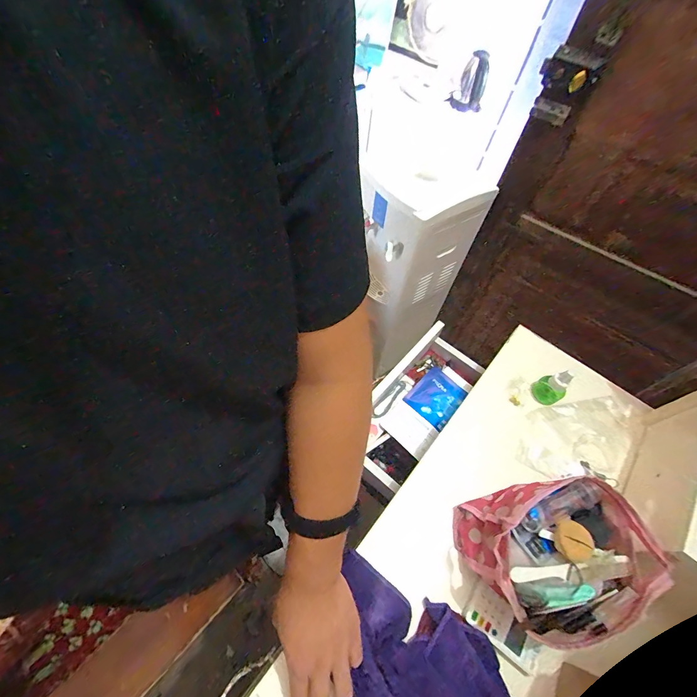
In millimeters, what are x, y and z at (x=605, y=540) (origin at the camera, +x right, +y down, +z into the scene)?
(299, 224, 406)

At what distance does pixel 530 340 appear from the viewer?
651 mm

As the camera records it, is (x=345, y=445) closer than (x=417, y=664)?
Yes

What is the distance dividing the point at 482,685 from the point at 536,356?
1.542ft

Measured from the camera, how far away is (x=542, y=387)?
0.591 m

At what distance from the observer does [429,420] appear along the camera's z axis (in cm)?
63.8

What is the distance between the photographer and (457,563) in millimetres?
452

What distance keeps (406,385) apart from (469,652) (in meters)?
0.400

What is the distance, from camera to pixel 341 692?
0.355 metres

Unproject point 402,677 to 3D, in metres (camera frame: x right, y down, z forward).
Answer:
(0.057, 0.351, 0.372)

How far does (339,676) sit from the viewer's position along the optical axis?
0.351m

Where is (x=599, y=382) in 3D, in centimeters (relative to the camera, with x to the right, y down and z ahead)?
(44.9, 6.0, 62.4)

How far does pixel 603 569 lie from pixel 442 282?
2.666 feet

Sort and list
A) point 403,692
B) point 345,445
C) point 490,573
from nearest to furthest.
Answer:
point 345,445, point 403,692, point 490,573

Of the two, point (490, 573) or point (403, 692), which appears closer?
point (403, 692)

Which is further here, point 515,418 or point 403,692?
point 515,418

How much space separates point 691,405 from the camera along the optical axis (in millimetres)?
526

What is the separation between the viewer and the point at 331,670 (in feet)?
1.140

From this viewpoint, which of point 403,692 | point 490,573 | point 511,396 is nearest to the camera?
point 403,692

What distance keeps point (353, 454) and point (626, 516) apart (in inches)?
13.75

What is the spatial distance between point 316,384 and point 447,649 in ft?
1.176

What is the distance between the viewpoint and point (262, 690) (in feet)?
1.234

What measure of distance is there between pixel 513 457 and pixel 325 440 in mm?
382
